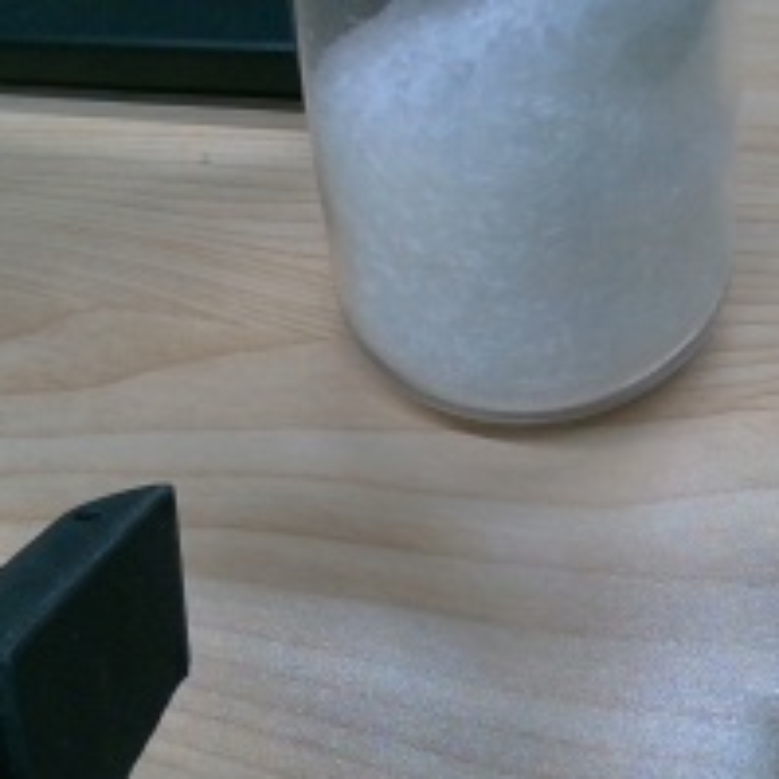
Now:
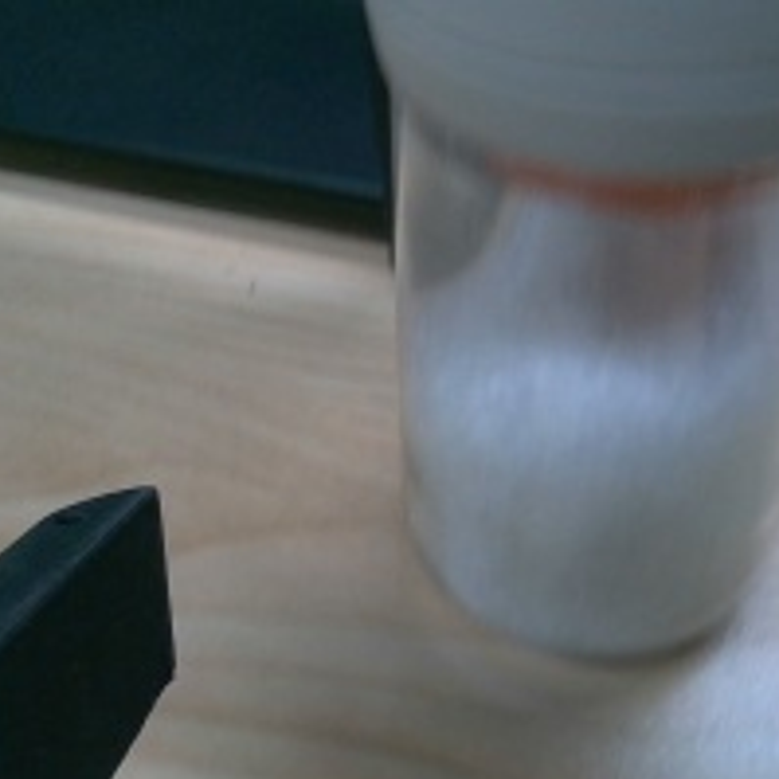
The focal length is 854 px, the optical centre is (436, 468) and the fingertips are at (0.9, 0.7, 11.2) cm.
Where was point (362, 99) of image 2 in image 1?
out of view
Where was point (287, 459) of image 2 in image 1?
[231, 294]
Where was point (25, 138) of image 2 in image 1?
out of view
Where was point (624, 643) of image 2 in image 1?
[574, 402]
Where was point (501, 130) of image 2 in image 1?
out of view
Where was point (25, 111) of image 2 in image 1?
out of view
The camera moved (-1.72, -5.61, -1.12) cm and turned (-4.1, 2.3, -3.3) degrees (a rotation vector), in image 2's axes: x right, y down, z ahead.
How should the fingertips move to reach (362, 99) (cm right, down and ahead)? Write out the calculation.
In image 1: out of view, so can't triangulate
Depth ≈ 26.4 cm
Right of the camera = (x − centre x) × depth ÷ focal length = (362 − 436) × 26.4 ÷ 854 = -2.3 cm
Down from the camera = (y − centre y) × depth ÷ focal length = (99 − 468) × 26.4 ÷ 854 = -11.4 cm
Offset = (right, down, depth) − fingertips = (-2.3, -11.4, 26.4) − (0.9, 0.7, 11.2) = (-3.2, -12.1, 15.2) cm
Between the fingers? no
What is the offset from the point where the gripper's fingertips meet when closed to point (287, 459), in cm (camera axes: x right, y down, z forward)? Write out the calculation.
In image 1: (231, 294)
Lens distortion: small
Corrected for the turn = (231, 294) rotated by (4.1, -2.3, 3.3) degrees = (203, 214)
Parallax in y = 214 − 459 = -245 px
Pixels from centre = 214 − 468 = -254 px
Depth = (focal length × move down − pixels from centre × move ahead) ÷ parallax = (854 × (-5.61) − (-254) × (-1.12)) ÷ (-245) = (-4790.94 − 284.48) ÷ (-245) = -5075.42 ÷ (-245) = 20.7 cm
Right of the camera = (x − centre x) × depth ÷ focal length = (287 − 436) × 20.7 ÷ 854 = -3.6 cm
Down from the camera = (y − centre y) × depth ÷ focal length = (459 − 468) × 20.7 ÷ 854 = -0.2 cm
Offset = (right, down, depth) − fingertips = (-3.6, -0.2, 20.7) − (0.9, 0.7, 11.2) = (-4.5, -0.9, 9.5) cm
Between the fingers? no
